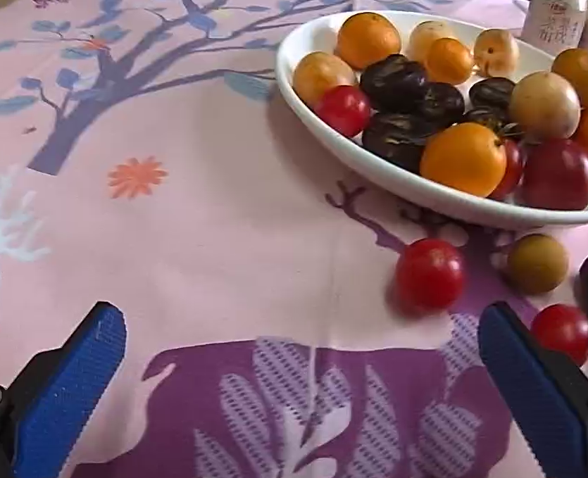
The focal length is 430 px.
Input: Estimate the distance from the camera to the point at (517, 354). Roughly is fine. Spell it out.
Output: Nine centimetres
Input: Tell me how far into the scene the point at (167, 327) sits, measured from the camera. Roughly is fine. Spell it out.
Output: Sixteen centimetres
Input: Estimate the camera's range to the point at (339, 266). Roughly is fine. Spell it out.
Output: Nineteen centimetres
